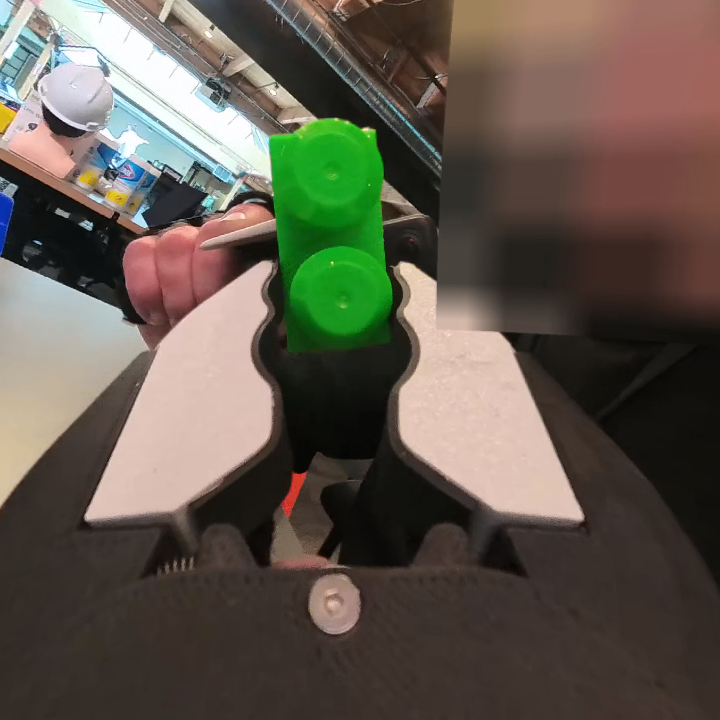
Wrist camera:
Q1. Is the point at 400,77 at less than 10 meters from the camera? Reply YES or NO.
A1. YES

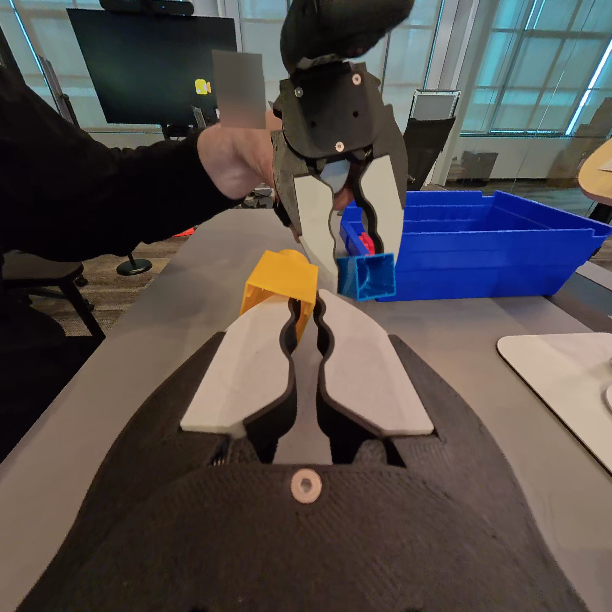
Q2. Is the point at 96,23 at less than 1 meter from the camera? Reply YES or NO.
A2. NO

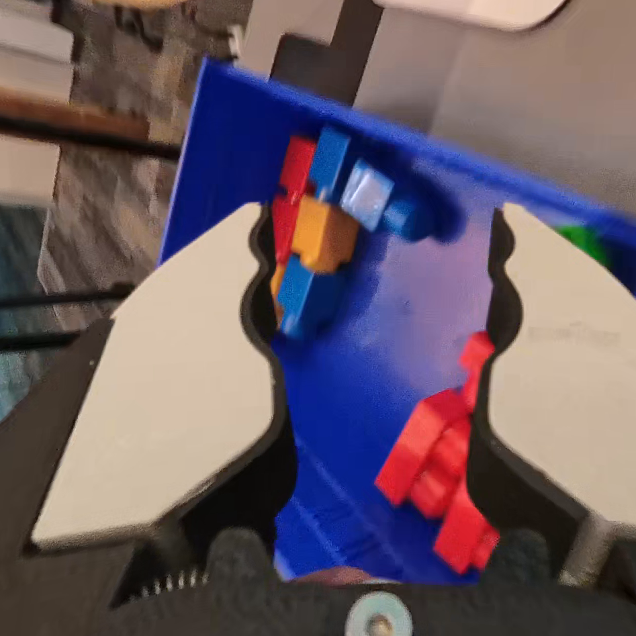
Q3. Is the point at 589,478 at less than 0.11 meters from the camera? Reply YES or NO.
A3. YES

